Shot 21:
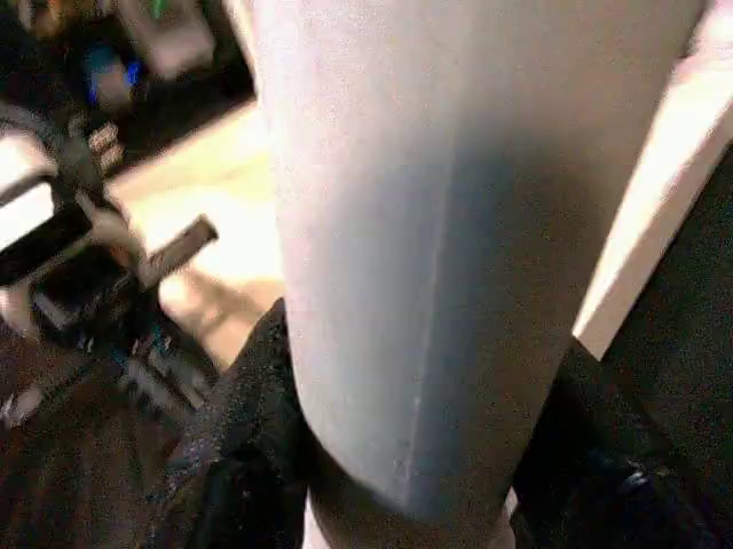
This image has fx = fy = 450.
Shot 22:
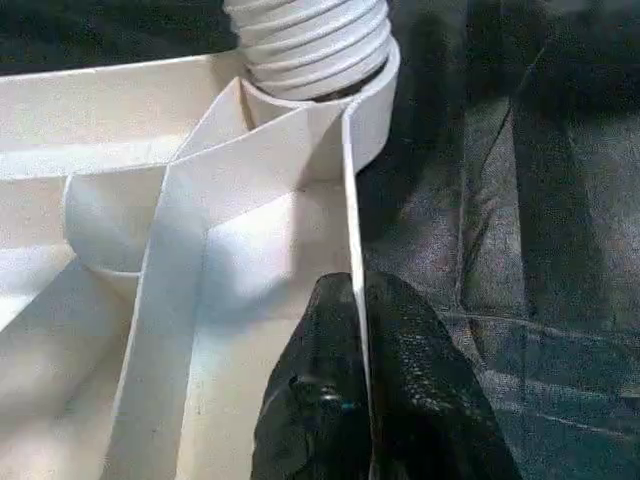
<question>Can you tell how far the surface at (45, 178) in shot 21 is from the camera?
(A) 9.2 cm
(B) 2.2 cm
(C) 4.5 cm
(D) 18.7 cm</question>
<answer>(D)</answer>
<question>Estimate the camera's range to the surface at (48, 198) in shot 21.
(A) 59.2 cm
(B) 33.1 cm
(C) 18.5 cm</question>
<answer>(C)</answer>
